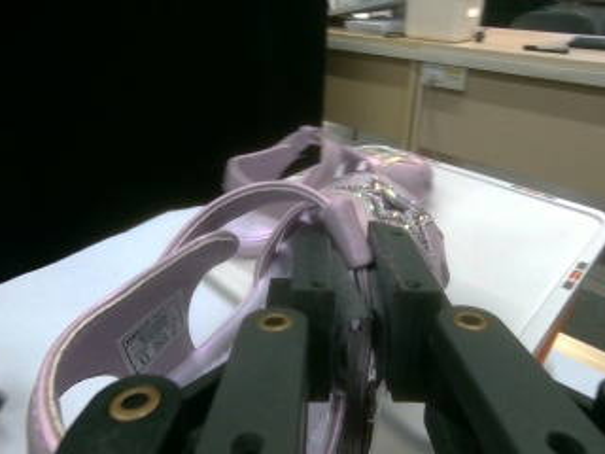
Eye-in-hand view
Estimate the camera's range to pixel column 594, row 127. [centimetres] 134.7 cm
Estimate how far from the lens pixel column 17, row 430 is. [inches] 14.3 in
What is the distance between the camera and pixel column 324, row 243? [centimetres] 10.5 cm
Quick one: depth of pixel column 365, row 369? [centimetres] 8.5 cm
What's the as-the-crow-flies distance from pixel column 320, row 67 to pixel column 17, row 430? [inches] 53.1 in
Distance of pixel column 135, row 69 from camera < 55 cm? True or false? False
